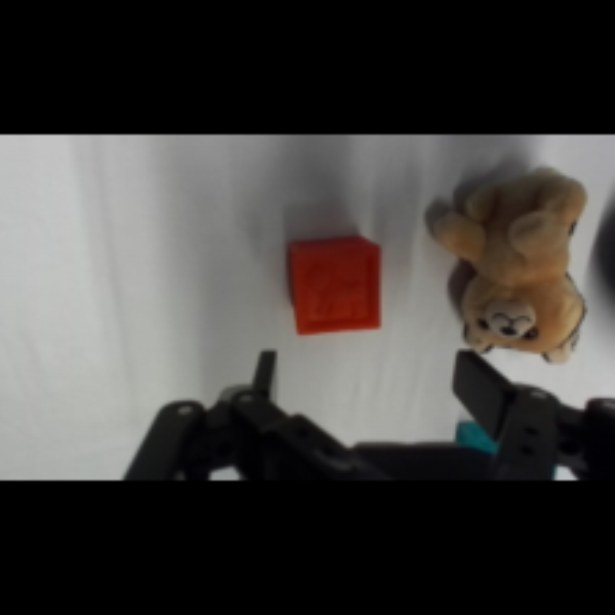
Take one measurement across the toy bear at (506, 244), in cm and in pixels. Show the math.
True size ≈ 10.9 cm
Edge pixels: (506, 182), (506, 347)
Size in pixels = 347 - 182 = 165 px
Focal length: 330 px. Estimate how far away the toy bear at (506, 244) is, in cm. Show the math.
Depth = focal length × true size / size in pixels = 330 × 10.9 / 165 = 21.8 cm
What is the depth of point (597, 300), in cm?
27.7
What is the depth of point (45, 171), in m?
0.219
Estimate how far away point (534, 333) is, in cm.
21.4
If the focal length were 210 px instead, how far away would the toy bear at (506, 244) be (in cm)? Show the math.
Depth = focal length × true size / size in pixels = 210 × 10.9 / 165 = 13.9 cm
